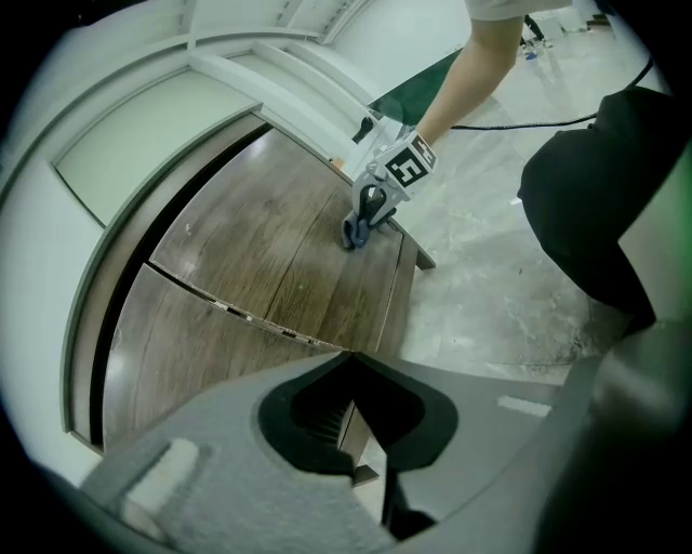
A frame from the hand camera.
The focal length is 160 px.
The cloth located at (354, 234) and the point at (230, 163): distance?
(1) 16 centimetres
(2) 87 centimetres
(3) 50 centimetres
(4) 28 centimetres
4
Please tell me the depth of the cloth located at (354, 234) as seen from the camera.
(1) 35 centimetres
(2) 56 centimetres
1
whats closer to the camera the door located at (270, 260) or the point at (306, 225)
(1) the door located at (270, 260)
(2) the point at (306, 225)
1
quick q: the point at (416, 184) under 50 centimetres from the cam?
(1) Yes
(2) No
1
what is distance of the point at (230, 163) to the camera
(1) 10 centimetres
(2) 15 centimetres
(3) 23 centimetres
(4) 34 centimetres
3
